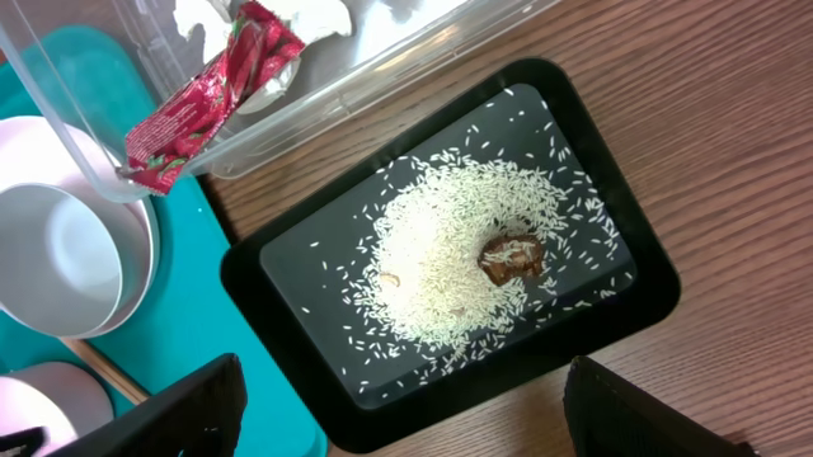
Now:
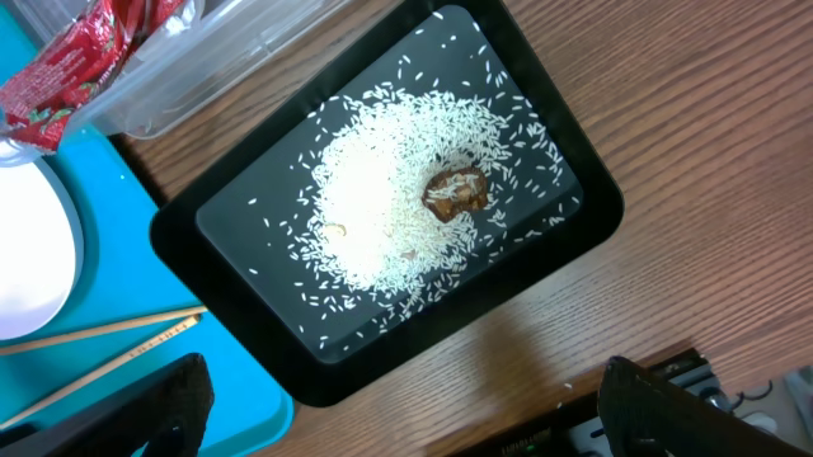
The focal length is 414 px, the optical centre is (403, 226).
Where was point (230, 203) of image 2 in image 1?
[293, 244]
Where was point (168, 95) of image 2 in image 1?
[255, 144]
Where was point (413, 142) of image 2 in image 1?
[473, 205]
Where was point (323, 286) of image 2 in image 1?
[370, 332]
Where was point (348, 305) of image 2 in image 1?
[392, 353]
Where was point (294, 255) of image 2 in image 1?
[346, 299]
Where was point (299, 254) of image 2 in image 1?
[351, 299]
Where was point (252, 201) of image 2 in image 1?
[314, 244]
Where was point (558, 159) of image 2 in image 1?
[614, 234]
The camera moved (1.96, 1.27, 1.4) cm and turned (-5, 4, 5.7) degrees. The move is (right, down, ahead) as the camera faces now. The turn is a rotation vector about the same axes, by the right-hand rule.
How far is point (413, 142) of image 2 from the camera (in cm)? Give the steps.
In image 1: (473, 205)
Lens distortion: small
Without the rotation = (473, 205) rotated by (5, -4, -5.7) degrees = (440, 163)
Disparity in x = 440 - 413 = 27 px
Pixels from centre = 440 - 403 = 37 px
Depth = (focal length * move right - pixels from centre * move ahead) / disparity = (414 * 1.96 - 37 * 1.4) / 27 = (811.44 - 51.8) / 27 = 759.64 / 27 = 28.1 cm
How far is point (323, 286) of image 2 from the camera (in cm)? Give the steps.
In image 1: (370, 332)
Lens distortion: small
Without the rotation = (370, 332) rotated by (5, -4, -5.7) degrees = (350, 299)
Disparity in x = 350 - 323 = 27 px
Pixels from centre = 350 - 403 = -53 px
Depth = (focal length * move right - pixels from centre * move ahead) / disparity = (414 * 1.96 - (-53) * 1.4) / 27 = (811.44 - (-74.2)) / 27 = 885.64 / 27 = 32.8 cm
